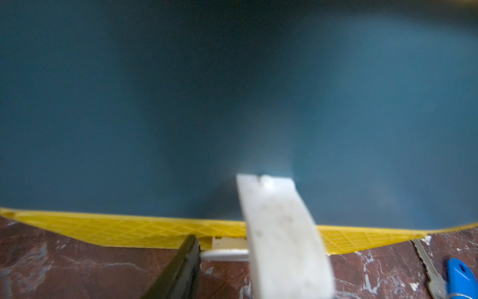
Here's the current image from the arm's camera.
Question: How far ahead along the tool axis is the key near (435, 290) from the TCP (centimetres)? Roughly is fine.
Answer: It's 1 cm.

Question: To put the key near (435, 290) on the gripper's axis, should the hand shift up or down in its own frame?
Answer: Move the gripper down.

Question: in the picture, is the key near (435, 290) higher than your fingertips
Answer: No.

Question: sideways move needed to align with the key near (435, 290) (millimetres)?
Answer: Maybe 158 mm to the right.

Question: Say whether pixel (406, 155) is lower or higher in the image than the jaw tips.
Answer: Pixel (406, 155) is higher in the image.

